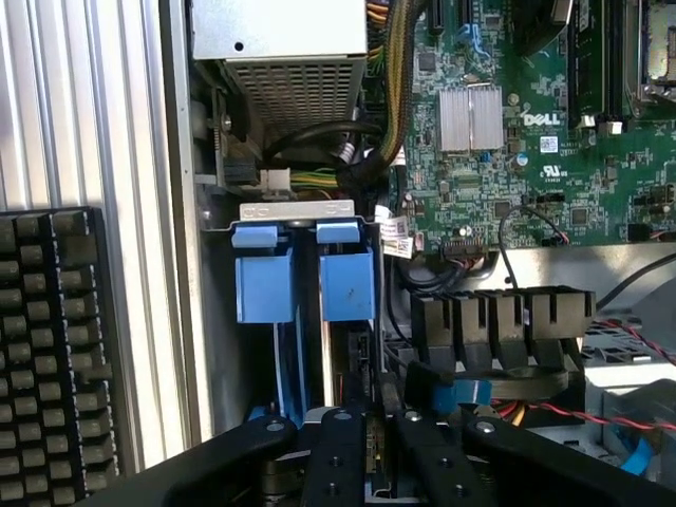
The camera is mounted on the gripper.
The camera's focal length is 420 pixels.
Quick one: depth of the disk at x=344, y=359 in centimetres?
17.6 centimeters

From where this photo was taken, how far away is pixel x=212, y=44 in centimetres?
14.8 centimeters

how far away is pixel x=589, y=64 from the camera in this shot
Report lengths in centimetres.
28.1 centimeters

So how far away from us is pixel x=330, y=399 in this picture in centimetres?
17.7 centimeters

